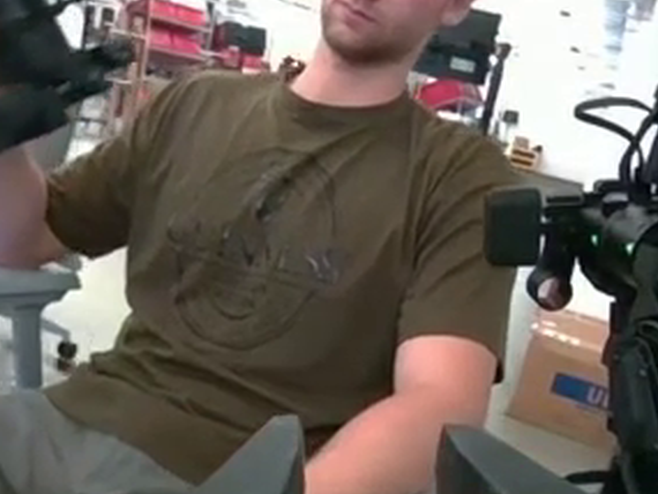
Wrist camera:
(1) What's the z-distance of the seated person seen at 278,243 from the camera?
Solution: About 648 millimetres.
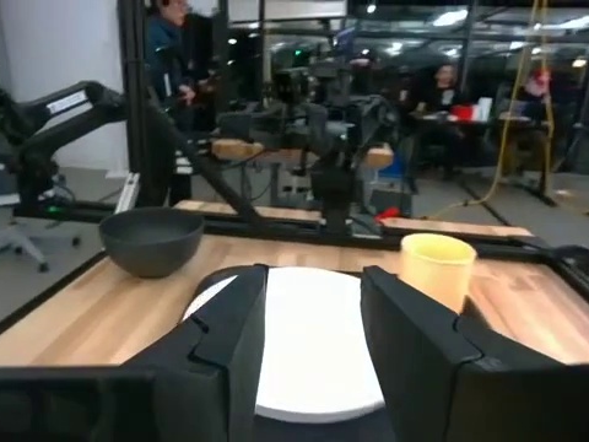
(2) What's the z-distance of the spot at 113,275 from the camera?
Solution: About 586 millimetres.
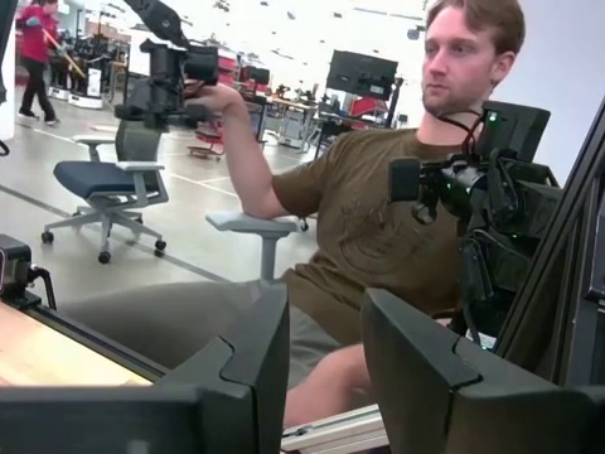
(3) What's the z-distance of the spot at 589,207 from the camera?
Solution: About 174 millimetres.
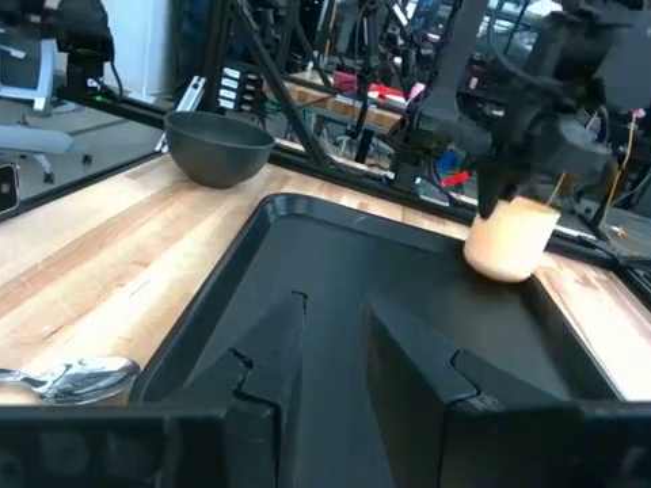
(4) What's the z-distance of the spot at 579,328 from the camera?
Solution: About 523 millimetres.
